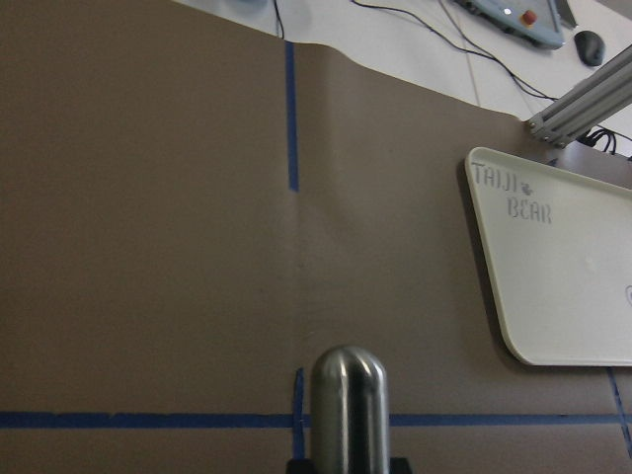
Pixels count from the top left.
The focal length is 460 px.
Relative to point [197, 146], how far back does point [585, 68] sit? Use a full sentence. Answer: The extra depth of point [585, 68] over point [197, 146] is 26.4 inches.
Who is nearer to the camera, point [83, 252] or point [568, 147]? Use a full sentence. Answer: Of point [83, 252] and point [568, 147], the camera is closer to point [83, 252].
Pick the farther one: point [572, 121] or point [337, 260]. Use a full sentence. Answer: In this photo, of point [572, 121] and point [337, 260], the more distant one is point [572, 121].
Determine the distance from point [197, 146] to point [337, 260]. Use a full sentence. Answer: The direct distance between point [197, 146] and point [337, 260] works out to 6.3 inches.
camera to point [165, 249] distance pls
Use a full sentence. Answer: The camera's distance to point [165, 249] comes out to 14.0 inches.
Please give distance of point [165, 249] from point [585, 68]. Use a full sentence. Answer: The distance from point [165, 249] to point [585, 68] is 43.8 inches.
